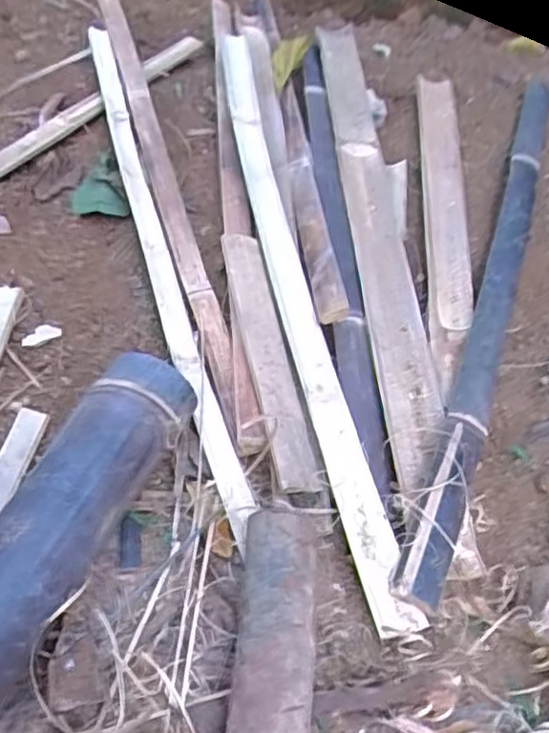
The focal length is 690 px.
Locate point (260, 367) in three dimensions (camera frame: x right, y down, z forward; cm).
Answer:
(-1.4, 0.2, 69.3)

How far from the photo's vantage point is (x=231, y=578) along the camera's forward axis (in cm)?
58.5

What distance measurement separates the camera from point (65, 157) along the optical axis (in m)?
0.940

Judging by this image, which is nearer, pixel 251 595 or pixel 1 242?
pixel 251 595

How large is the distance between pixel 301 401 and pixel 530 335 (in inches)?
11.68

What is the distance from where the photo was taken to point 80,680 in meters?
0.482

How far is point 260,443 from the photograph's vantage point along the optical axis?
653 millimetres

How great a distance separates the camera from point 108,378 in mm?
616

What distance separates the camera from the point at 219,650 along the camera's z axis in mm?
542

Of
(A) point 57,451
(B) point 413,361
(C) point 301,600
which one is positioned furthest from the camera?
(B) point 413,361

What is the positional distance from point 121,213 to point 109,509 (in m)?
0.458

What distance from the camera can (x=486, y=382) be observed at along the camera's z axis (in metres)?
0.691

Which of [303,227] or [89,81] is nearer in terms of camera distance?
[303,227]

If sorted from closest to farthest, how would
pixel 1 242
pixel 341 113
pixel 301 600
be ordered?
pixel 301 600 < pixel 1 242 < pixel 341 113

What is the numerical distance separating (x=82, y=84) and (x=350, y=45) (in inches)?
16.26

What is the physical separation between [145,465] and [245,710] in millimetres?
219

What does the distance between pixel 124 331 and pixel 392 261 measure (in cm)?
32.6

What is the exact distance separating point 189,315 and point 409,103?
54.3 cm

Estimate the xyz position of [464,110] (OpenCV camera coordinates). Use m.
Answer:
(0.289, -0.389, 1.053)

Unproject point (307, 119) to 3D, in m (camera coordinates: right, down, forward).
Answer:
(0.047, -0.349, 0.984)

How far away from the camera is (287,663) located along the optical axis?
48.1 centimetres

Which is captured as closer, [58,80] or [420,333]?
[420,333]

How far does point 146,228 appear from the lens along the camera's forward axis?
0.815m
